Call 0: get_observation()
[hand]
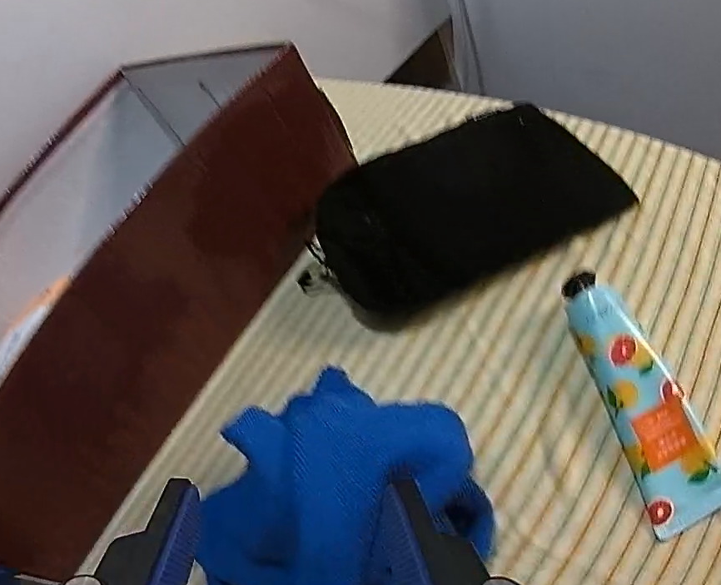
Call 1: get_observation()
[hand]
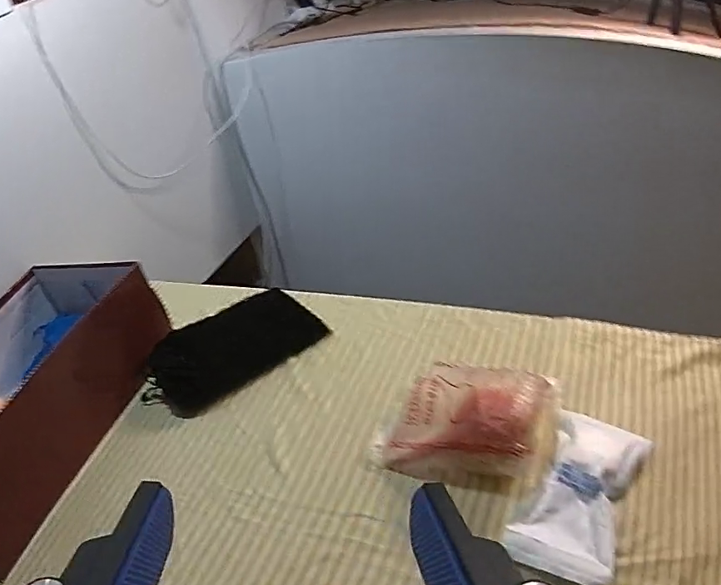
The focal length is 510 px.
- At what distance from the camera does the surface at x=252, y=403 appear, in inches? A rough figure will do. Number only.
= 16
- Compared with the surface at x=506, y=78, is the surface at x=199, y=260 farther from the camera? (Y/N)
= Y
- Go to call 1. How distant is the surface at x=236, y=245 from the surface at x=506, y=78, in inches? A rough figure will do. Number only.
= 21
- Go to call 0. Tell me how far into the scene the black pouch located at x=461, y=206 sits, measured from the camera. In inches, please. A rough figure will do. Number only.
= 10
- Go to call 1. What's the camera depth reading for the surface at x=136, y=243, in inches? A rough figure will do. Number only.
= 27
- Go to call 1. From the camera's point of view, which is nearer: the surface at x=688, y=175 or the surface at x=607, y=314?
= surface at x=688, y=175
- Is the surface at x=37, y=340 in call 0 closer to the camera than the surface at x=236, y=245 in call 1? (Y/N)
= Y
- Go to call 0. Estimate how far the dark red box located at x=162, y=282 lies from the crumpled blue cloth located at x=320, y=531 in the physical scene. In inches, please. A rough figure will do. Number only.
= 5
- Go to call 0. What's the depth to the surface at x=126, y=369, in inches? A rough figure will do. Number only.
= 9
